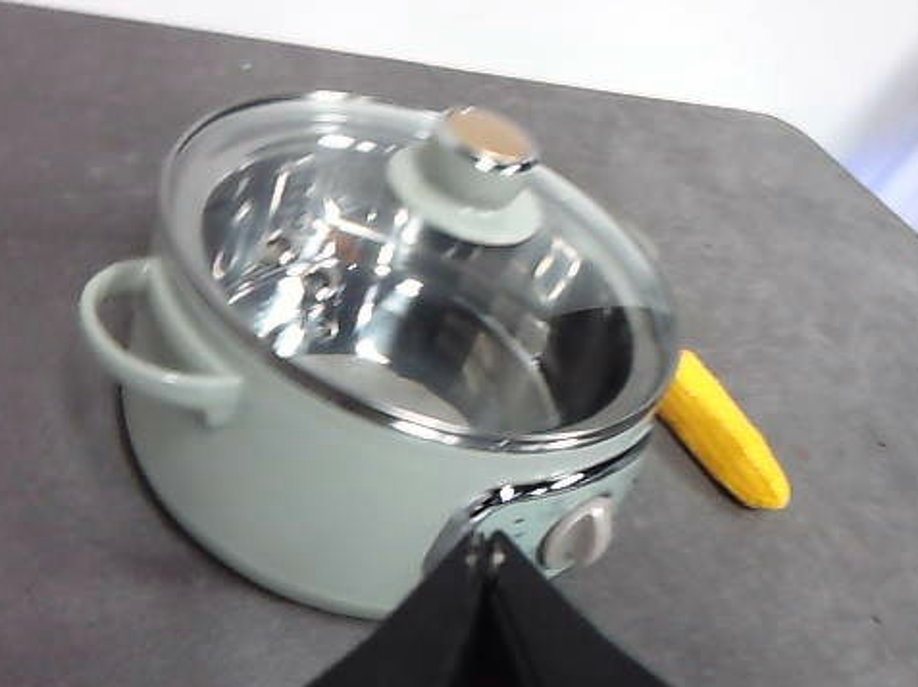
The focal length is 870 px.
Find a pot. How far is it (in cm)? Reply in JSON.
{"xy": [335, 480], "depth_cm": 31.8}
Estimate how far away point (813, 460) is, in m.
0.619
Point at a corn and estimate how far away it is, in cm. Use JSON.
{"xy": [726, 432], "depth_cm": 55.0}
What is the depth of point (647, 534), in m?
0.509
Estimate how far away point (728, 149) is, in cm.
101.1
